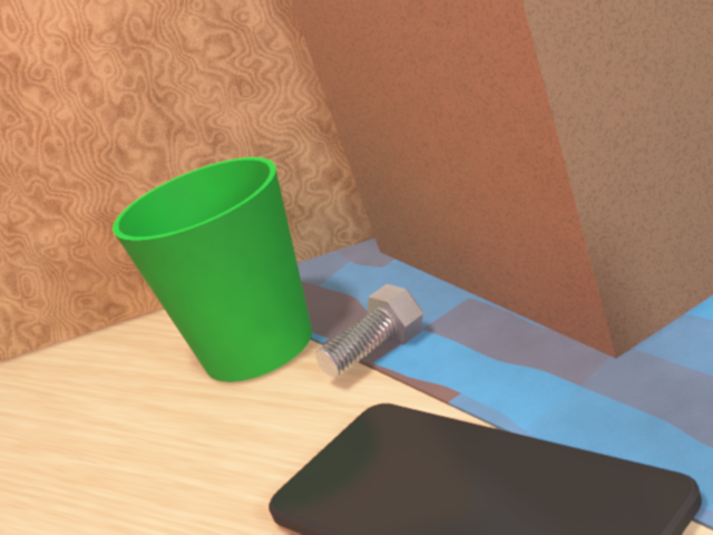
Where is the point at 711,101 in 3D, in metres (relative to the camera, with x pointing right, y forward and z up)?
(0.145, 0.443, 0.068)

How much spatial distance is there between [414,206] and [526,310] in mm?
87

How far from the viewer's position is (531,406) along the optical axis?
441 millimetres

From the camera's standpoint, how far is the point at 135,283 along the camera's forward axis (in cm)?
64.5

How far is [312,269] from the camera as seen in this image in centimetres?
63.1

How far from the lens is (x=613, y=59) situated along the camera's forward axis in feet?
1.357

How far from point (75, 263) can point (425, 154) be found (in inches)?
9.48

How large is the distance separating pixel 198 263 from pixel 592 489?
0.703 feet

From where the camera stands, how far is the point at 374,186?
0.582 metres

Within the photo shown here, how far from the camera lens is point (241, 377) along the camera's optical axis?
53.8 cm

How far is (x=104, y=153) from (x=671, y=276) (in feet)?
1.061

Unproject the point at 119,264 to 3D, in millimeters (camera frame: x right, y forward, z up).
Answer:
(-141, 639, 2)

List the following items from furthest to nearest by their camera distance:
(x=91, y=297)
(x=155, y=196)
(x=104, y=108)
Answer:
(x=91, y=297)
(x=104, y=108)
(x=155, y=196)

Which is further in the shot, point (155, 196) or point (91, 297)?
point (91, 297)

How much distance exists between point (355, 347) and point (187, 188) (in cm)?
13.5

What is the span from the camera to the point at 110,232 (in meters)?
0.630

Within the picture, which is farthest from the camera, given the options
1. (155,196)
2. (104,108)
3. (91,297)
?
(91,297)

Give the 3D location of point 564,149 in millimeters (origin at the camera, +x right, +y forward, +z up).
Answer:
(79, 413, 45)

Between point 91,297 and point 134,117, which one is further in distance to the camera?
point 91,297

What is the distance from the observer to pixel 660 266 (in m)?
0.452

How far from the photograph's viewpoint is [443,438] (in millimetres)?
427

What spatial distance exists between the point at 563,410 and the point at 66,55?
13.16 inches
